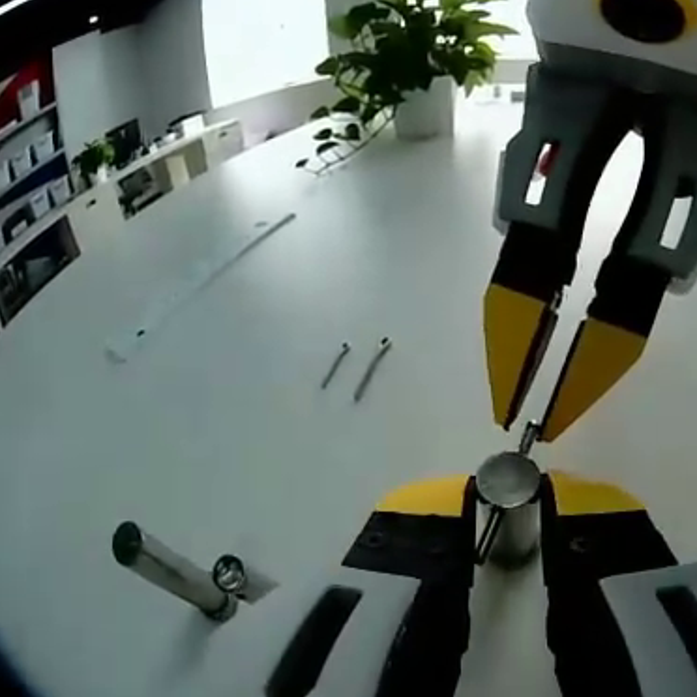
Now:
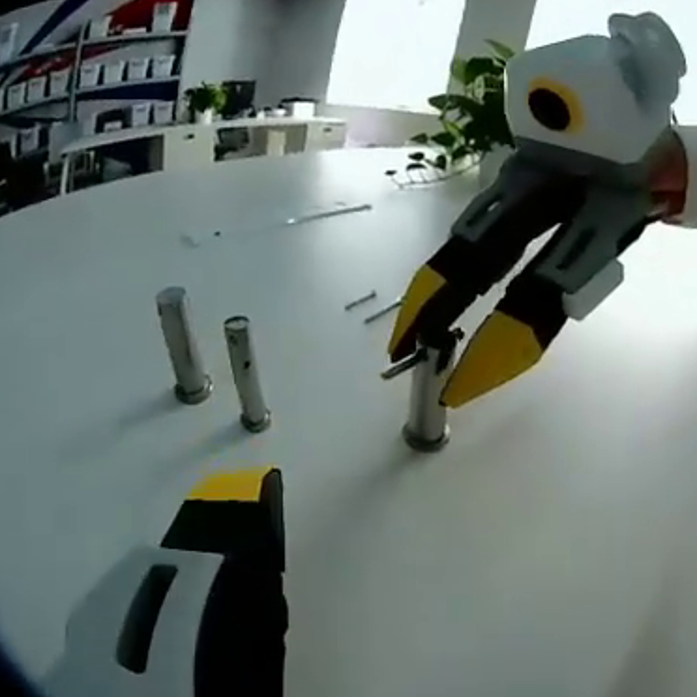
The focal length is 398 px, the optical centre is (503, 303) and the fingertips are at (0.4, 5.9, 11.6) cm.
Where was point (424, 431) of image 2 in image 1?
[513, 547]
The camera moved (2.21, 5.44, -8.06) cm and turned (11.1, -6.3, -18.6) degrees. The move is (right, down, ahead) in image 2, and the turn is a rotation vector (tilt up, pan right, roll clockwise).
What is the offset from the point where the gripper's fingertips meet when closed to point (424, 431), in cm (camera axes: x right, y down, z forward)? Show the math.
Match in image 1: (513, 547)
Lens distortion: too large to triangulate
Estimated depth ~ 19.4 cm
Right of the camera ~ -4.0 cm
Down from the camera ~ 6.6 cm
From the fingertips = (right, down, depth) - fingertips = (-4.0, 6.6, 19.4) - (0.4, 5.9, 11.6) = (-4.4, 0.7, 7.8) cm
Is that point where the fingertips would close? no
